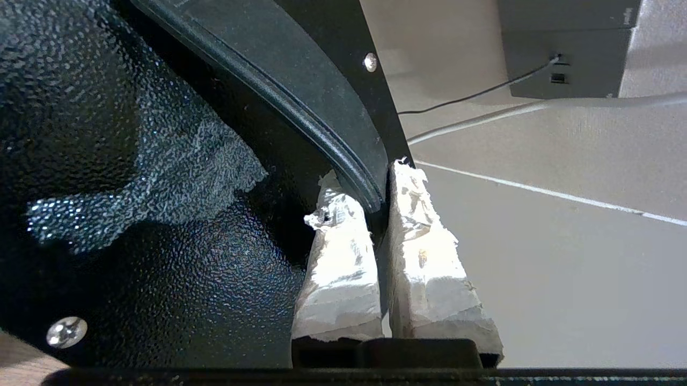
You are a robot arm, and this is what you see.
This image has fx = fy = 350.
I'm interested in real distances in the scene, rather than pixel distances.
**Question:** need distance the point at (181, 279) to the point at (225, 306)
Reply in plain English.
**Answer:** roughly 22 millimeters

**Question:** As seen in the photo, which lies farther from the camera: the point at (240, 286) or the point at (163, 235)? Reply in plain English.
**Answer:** The point at (240, 286).

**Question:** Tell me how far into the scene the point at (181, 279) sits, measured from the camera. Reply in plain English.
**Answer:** I'd say 122 millimeters.

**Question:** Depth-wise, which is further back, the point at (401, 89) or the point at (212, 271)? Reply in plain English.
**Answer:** The point at (401, 89) is farther.

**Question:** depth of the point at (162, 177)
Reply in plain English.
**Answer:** Somewhere near 112 millimeters.

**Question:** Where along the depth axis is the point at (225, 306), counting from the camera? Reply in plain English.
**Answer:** Estimated at 134 millimeters.

